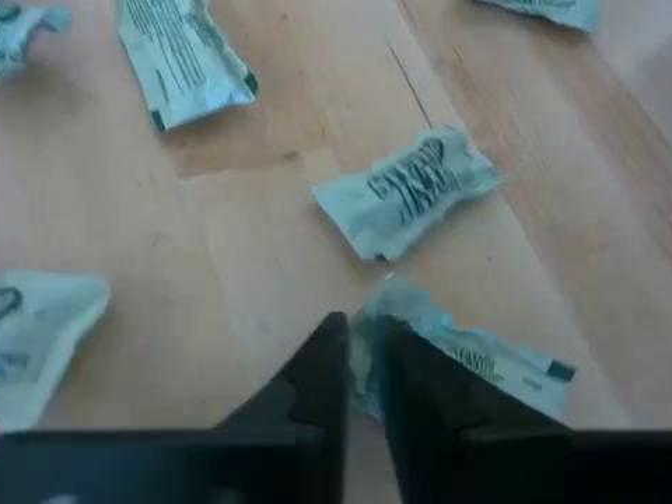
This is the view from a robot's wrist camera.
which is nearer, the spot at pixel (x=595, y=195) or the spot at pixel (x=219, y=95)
The spot at pixel (x=219, y=95).
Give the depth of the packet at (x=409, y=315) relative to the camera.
4.4 inches.
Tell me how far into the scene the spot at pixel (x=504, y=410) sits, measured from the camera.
2.5 inches.
